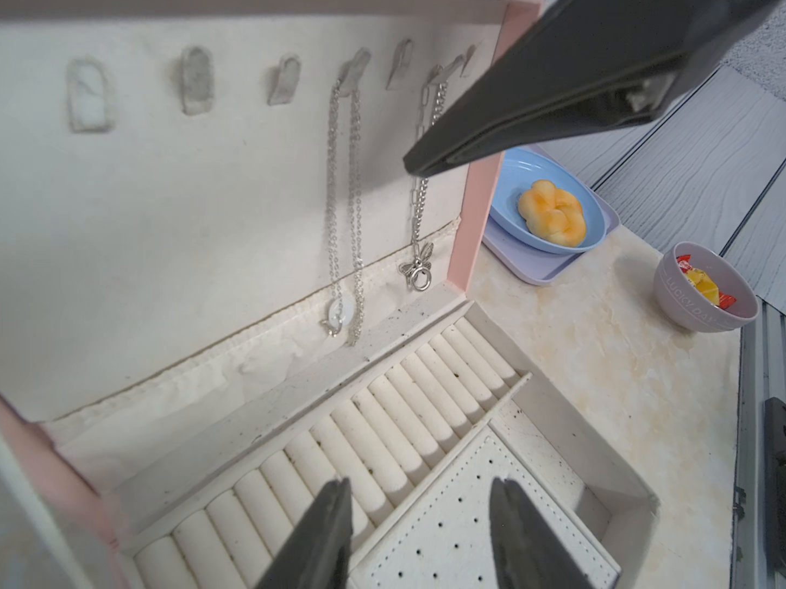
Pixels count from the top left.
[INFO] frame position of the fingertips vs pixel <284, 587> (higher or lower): higher
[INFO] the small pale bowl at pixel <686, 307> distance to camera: 42 cm
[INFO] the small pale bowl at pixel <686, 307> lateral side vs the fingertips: right
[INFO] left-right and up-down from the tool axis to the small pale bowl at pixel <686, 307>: right by 31 cm, then down by 12 cm
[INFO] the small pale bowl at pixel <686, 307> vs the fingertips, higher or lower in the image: higher
